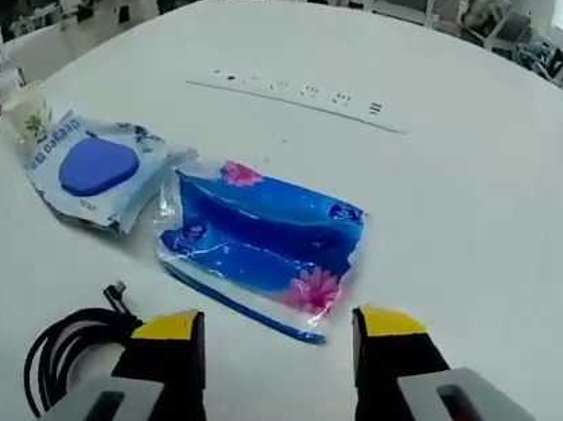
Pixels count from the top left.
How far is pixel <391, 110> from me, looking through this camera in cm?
around 31.5 cm
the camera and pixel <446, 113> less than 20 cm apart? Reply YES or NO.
NO
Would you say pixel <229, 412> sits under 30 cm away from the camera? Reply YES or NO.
YES
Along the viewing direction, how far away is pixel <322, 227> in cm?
around 16.3 cm
